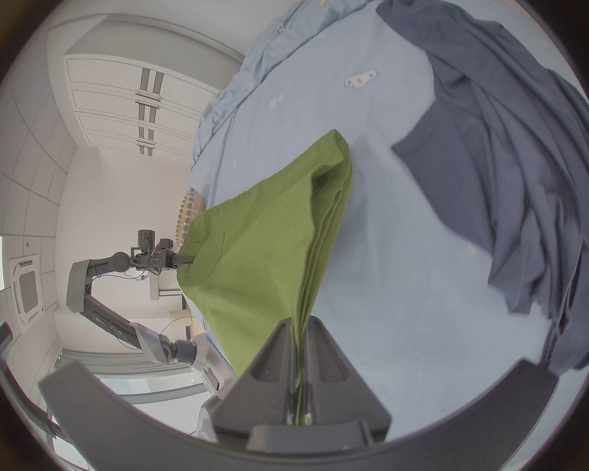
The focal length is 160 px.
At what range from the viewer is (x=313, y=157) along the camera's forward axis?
0.18m

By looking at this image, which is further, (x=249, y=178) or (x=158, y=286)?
(x=158, y=286)

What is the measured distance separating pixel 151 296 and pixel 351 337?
3720mm

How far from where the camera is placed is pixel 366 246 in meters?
0.15

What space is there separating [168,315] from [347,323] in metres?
4.16

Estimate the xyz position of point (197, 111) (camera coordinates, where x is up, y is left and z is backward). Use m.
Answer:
(1.099, 0.863, -1.080)

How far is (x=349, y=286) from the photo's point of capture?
16.1 cm

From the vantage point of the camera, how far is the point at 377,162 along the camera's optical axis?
15.3 cm

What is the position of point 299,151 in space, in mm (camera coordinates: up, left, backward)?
(132, -8, -240)

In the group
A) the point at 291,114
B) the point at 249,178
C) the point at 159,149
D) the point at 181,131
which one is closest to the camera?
the point at 291,114

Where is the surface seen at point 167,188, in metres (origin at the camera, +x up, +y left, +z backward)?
(0.762, 2.035, -2.141)

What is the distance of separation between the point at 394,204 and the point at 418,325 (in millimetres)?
113

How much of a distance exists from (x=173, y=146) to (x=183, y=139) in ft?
0.78

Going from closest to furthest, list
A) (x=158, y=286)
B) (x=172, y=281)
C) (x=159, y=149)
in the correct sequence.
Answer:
(x=159, y=149)
(x=158, y=286)
(x=172, y=281)

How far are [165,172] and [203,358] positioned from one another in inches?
103.86

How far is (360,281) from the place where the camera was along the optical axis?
0.15 metres

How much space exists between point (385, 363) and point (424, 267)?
0.330 ft

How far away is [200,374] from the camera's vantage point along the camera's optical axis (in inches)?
15.12

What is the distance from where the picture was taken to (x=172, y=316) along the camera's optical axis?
2.57 m

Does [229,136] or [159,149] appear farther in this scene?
[159,149]

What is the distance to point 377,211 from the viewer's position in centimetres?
15.0

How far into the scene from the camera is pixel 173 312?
268.1 centimetres
